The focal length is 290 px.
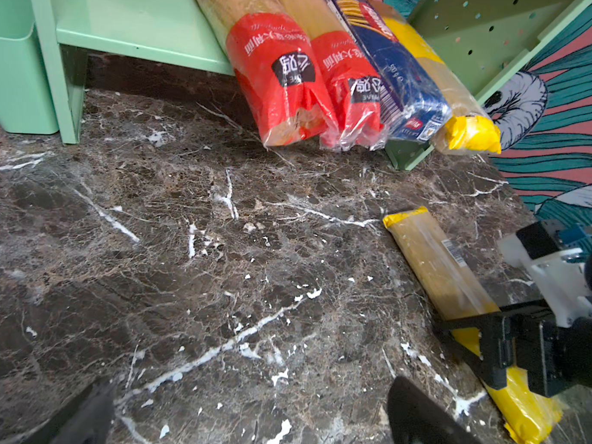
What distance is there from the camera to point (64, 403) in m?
0.185

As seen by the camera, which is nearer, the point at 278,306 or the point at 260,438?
the point at 260,438

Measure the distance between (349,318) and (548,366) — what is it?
0.562 feet

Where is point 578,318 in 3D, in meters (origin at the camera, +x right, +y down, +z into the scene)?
(0.252, 0.083, 0.310)

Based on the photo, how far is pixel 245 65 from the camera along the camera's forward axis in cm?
23.1

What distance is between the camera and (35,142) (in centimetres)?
26.8

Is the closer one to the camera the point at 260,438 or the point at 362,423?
the point at 260,438

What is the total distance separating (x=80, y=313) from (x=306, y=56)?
10.44 inches

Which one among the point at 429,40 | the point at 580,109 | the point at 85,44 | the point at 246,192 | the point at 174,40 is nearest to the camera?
the point at 85,44

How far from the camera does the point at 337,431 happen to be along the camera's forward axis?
0.267 metres

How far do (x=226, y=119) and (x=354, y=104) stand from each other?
22.7cm

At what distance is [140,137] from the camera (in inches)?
13.15

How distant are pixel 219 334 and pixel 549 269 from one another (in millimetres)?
323

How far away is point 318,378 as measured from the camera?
0.284m

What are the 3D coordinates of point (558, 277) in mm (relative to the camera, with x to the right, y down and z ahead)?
(244, 50, 320)

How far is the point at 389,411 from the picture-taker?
102 millimetres

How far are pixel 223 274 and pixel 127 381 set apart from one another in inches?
4.81

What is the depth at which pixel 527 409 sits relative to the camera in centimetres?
34.3

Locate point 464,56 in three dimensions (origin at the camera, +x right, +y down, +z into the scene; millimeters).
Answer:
(232, -219, 460)

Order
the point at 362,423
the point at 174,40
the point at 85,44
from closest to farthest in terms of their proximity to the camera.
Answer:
the point at 85,44 → the point at 174,40 → the point at 362,423

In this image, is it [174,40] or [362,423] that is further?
[362,423]

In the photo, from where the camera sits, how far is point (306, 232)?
37.5cm

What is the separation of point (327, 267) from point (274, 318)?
0.096 metres
